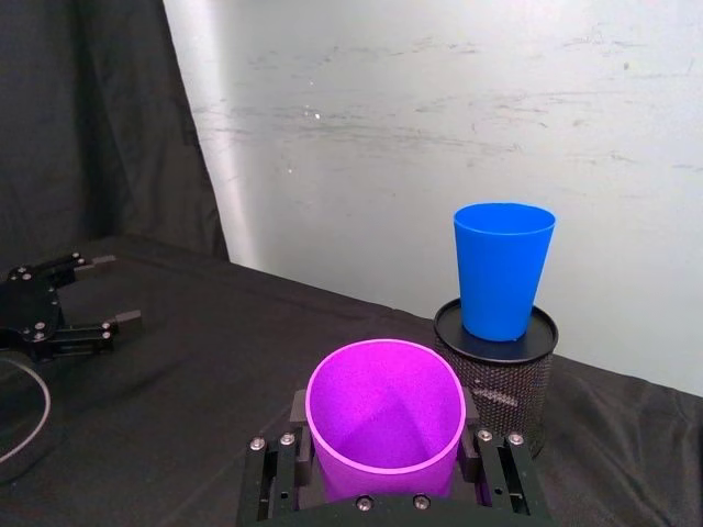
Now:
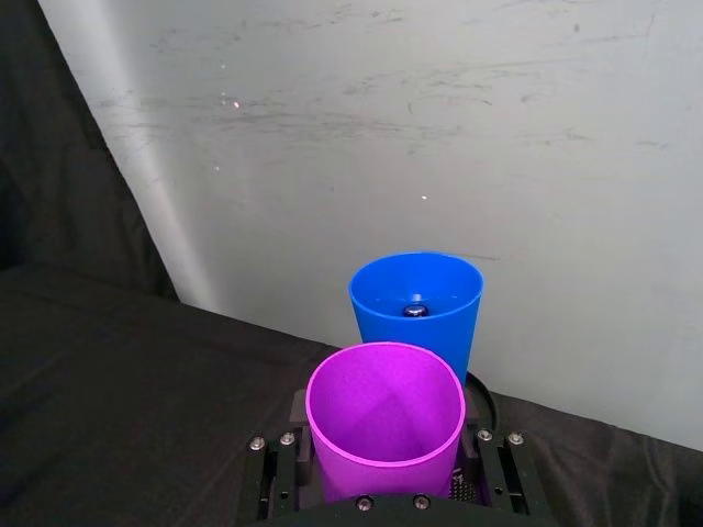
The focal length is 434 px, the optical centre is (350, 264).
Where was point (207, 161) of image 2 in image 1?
[281, 164]
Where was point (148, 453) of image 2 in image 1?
[250, 369]
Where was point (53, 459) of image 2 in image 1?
[172, 366]
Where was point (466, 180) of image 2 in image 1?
[517, 192]
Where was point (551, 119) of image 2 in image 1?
[599, 141]
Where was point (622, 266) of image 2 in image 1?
[656, 277]
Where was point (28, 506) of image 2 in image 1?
[158, 393]
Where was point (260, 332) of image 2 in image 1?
[336, 295]
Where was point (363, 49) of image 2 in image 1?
[437, 75]
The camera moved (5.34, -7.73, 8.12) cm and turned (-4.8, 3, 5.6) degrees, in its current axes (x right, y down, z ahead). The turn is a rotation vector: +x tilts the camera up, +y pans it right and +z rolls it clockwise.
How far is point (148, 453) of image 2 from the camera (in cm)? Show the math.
Same point in image 1: (250, 369)
Lens distortion: small
Corrected for the turn = (250, 369) rotated by (4.8, -3, -5.6) degrees = (237, 343)
Disparity in y = 343 - 453 = -110 px
Pixels from centre = 343 - 264 = 79 px
Depth = (focal length × move down - pixels from centre × move ahead) / disparity = (434 × (-7.73) - 79 × 8.12) / (-110) = (-3354.82 - 641.48) / (-110) = -3996.3 / (-110) = 36.3 cm
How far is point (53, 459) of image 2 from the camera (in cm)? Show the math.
Same point in image 1: (172, 366)
Lens distortion: small
Corrected for the turn = (172, 366) rotated by (4.8, -3, -5.6) degrees = (158, 348)
Disparity in y = 348 - 459 = -111 px
Pixels from centre = 348 - 264 = 84 px
Depth = (focal length × move down - pixels from centre × move ahead) / disparity = (434 × (-7.73) - 84 × 8.12) / (-111) = (-3354.82 - 682.08) / (-111) = -4036.9 / (-111) = 36.4 cm
